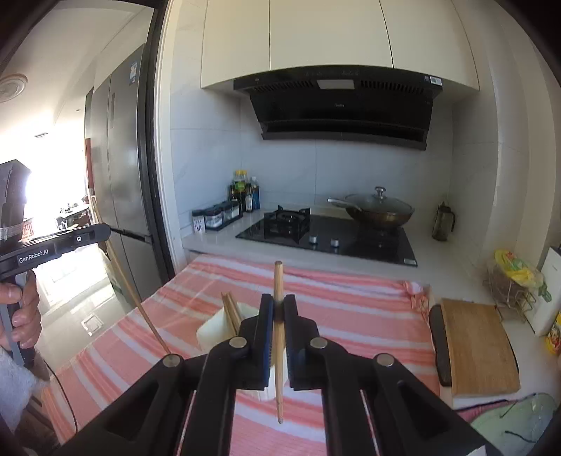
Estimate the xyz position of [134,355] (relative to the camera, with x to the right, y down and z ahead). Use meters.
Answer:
(-0.356, 0.282, 0.397)

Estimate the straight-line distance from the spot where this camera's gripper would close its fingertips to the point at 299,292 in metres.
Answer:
0.539

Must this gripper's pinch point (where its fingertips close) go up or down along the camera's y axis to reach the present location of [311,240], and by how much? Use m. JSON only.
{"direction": "up", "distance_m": 0.044}

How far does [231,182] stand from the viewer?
1240 mm

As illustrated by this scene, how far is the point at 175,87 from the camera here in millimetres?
677

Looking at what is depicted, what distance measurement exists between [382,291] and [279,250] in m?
0.394

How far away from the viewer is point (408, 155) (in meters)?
0.909

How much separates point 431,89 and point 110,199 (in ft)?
5.792

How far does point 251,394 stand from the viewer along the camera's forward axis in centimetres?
33.6

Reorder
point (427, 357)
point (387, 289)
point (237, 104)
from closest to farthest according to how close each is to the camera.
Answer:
1. point (427, 357)
2. point (387, 289)
3. point (237, 104)

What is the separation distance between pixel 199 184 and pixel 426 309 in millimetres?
1077

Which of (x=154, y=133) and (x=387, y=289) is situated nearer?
(x=387, y=289)

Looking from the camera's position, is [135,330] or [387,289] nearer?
[135,330]

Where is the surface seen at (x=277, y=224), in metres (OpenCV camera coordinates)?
(0.002, -0.082, 0.989)

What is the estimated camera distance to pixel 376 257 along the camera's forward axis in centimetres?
73.4

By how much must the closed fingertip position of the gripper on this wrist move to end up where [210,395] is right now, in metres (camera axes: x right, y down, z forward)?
(-0.021, 0.010, -0.078)

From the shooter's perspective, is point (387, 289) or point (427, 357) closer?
point (427, 357)

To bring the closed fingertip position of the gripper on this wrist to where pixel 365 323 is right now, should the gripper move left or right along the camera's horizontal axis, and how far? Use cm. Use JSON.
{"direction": "right", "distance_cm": 23.6}

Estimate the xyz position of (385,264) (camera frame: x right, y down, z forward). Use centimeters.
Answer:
(38.3, 7.7, 68.6)

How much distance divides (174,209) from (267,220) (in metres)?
0.428

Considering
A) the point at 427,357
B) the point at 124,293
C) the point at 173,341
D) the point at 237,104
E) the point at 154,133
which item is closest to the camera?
the point at 427,357

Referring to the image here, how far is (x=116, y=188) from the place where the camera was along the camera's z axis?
971mm

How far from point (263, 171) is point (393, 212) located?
0.829 meters

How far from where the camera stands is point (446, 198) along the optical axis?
0.884m

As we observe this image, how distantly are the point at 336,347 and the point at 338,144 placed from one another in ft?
3.838

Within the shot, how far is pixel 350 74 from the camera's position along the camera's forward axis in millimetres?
586

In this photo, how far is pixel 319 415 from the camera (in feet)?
0.979
